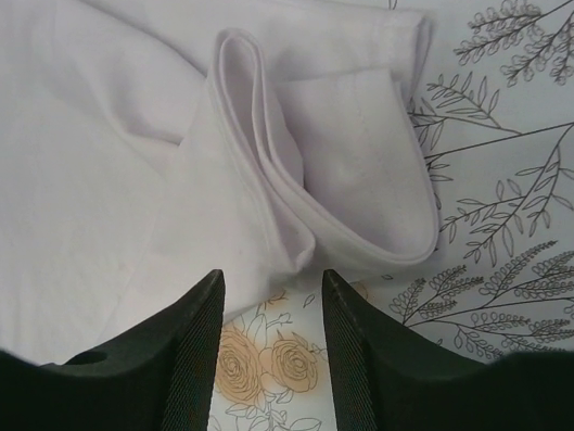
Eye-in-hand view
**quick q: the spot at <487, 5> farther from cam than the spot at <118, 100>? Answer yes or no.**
No.

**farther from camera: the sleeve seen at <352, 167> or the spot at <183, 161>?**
The spot at <183, 161>.

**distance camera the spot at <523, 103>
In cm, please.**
13.3 cm.

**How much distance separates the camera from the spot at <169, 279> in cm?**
24.3 cm.

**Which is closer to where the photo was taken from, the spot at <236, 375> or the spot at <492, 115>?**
The spot at <492, 115>.

